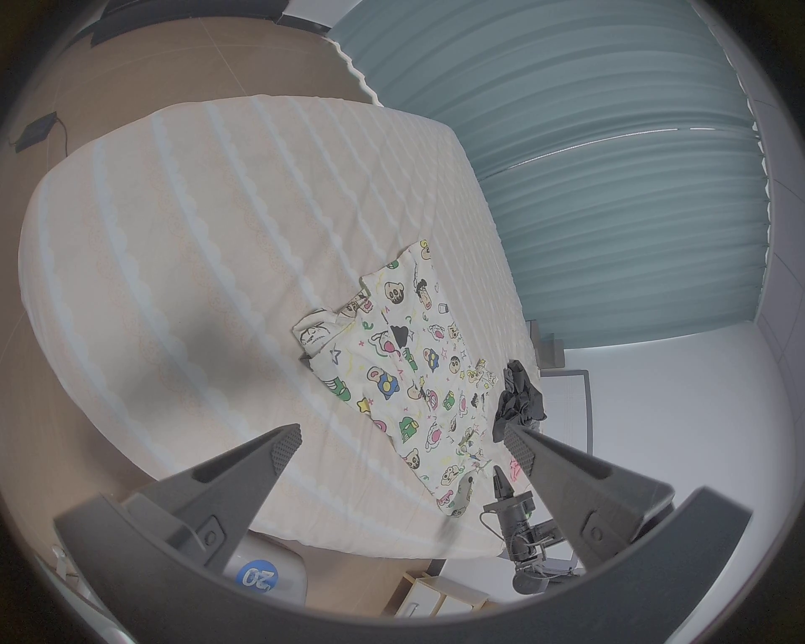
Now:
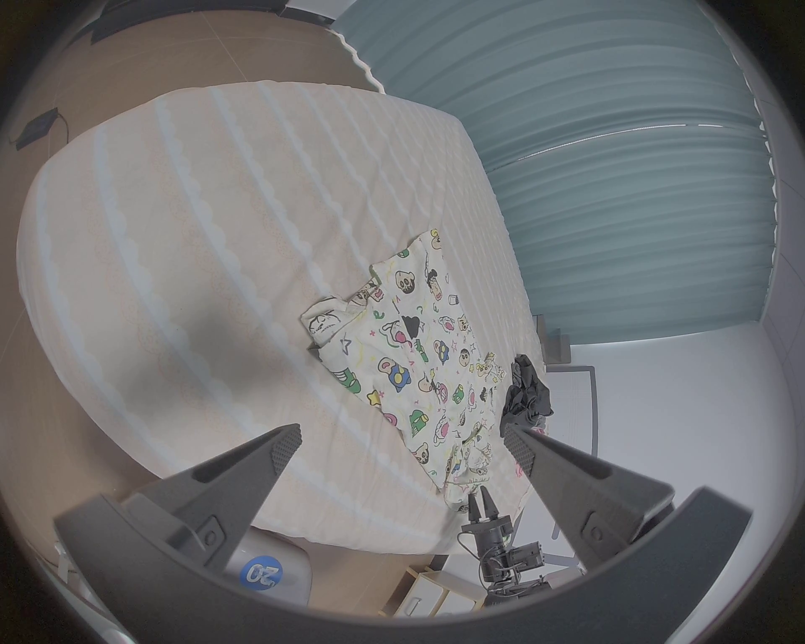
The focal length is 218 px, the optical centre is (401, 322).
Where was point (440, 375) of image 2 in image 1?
[430, 382]
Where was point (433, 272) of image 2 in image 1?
[422, 282]
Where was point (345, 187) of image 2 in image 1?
[336, 201]
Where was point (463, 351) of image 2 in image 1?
[453, 358]
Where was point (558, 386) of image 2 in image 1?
[551, 391]
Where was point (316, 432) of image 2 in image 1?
[308, 438]
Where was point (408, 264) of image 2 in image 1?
[397, 275]
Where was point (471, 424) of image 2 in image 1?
[463, 429]
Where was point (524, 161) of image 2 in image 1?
[516, 168]
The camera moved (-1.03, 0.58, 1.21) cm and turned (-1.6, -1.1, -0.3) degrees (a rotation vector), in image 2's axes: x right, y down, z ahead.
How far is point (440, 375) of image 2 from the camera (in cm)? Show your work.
In image 1: (430, 382)
Lens distortion: small
Without the rotation = (430, 382) rotated by (1.6, 1.1, 0.3) degrees = (434, 376)
Shift in x = 434 - 440 = -6 px, too small to triangulate
Estimated depth ~ 41.6 cm
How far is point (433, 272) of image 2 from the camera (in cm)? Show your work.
In image 1: (422, 282)
Lens distortion: small
Without the rotation = (422, 282) rotated by (1.6, 1.1, 0.3) degrees = (427, 276)
Shift in x = 427 - 433 = -6 px, too small to triangulate
Estimated depth ~ 43.0 cm
